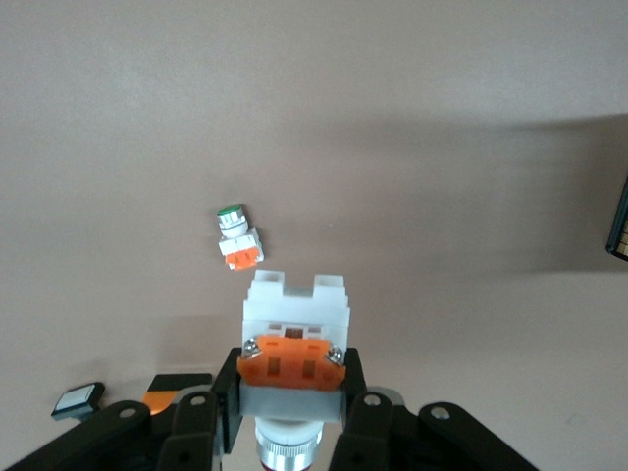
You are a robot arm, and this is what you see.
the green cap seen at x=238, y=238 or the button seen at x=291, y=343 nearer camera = The button
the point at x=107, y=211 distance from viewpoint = 39.8 cm
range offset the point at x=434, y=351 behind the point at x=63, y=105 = 11.2 cm
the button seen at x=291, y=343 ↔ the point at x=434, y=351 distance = 39.2 cm
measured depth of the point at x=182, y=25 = 34.8 cm
